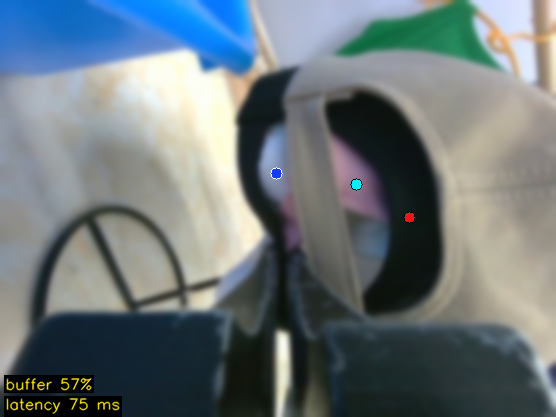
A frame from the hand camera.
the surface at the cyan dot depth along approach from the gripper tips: 0.008 metres
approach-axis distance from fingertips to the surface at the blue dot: 0.015 metres
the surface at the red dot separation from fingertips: 0.054 metres
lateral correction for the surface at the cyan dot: right
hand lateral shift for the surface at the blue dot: 0.003 metres left
